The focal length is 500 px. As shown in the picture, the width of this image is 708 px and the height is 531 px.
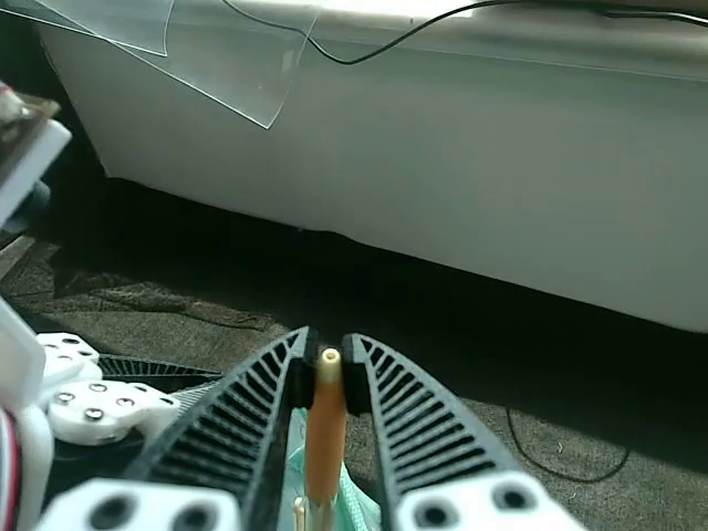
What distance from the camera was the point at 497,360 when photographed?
47.0 centimetres

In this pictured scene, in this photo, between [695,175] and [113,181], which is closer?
[695,175]

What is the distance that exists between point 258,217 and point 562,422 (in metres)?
0.420

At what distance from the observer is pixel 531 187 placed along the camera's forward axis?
1.427 feet

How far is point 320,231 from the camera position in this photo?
632mm

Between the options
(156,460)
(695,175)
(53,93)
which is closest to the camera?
(156,460)

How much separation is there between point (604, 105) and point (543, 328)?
0.218m

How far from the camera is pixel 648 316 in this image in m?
0.468

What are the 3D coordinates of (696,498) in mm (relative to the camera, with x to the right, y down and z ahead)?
(255, 176, 364)

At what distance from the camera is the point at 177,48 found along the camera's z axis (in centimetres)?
50.2

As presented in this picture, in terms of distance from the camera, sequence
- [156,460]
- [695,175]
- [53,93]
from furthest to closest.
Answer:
[53,93]
[695,175]
[156,460]

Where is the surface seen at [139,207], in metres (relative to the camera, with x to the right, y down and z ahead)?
(-0.295, -0.071, 0.716)

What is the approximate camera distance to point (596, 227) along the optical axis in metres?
0.430

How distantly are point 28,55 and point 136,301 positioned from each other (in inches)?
13.67

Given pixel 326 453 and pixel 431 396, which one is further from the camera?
pixel 326 453

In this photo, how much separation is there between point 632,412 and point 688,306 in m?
0.107

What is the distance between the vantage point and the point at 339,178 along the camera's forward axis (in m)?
0.540

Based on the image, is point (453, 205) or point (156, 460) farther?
point (453, 205)

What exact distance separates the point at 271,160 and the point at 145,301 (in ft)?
0.695

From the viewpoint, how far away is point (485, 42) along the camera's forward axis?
0.378 metres

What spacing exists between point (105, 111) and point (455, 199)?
0.478 meters

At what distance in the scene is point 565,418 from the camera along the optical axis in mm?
420

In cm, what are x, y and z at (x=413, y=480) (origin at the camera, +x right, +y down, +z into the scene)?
(1.1, 3.7, 8.3)
